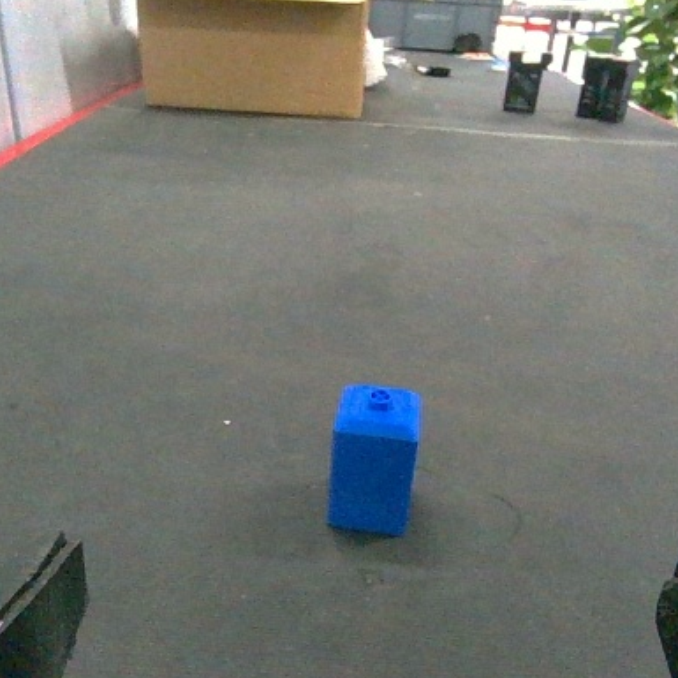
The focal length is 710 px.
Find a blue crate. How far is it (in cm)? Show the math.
Position in the image: (379, 418)
Opposite edges: (368, 531), (380, 387)
Apparent span = sqrt((380 - 368)^2 + (531 - 387)^2) = 144 px
Real span: about 8.1 cm
Distance = focal length * real span / apparent span = 710 * 8.1 / 144 = 39.9 cm
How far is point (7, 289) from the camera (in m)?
0.661
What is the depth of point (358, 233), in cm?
84.3
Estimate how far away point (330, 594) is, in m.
0.359
